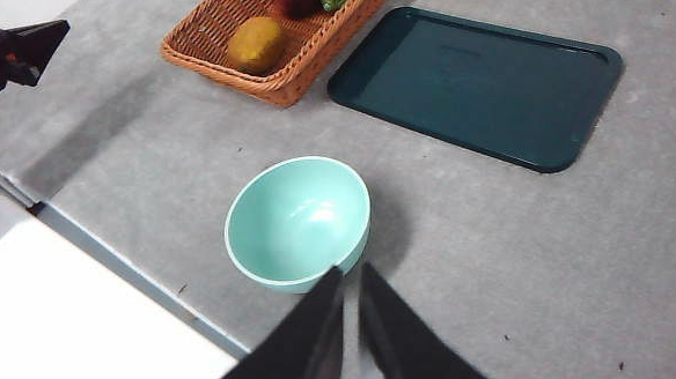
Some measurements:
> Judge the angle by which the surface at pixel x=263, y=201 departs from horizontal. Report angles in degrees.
75°.
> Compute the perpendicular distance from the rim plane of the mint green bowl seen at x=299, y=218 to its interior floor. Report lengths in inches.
2.2 inches.
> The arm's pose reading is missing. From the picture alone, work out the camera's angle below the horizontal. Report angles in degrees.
52°.
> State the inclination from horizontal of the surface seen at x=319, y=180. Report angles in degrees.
73°.
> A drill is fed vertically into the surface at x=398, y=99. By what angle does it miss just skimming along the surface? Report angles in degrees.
90°.
